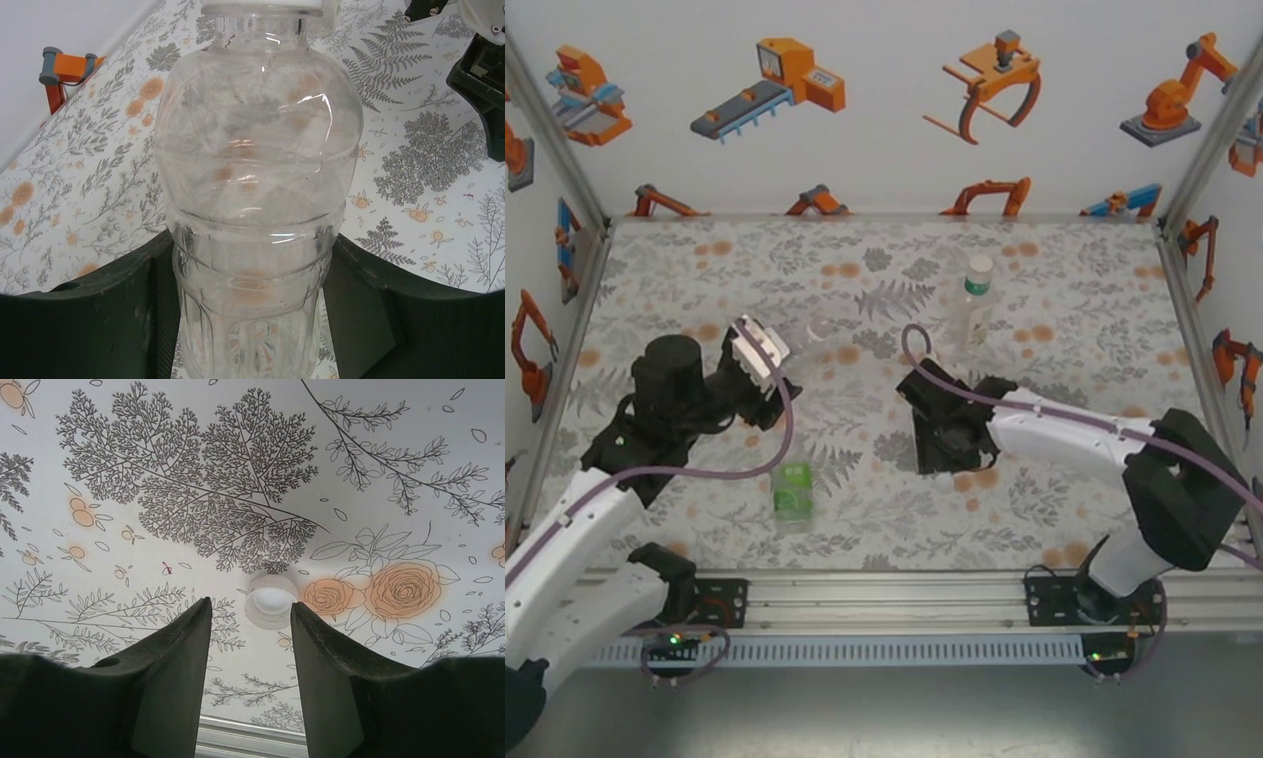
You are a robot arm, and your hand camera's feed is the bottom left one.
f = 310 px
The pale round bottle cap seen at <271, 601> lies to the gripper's right.
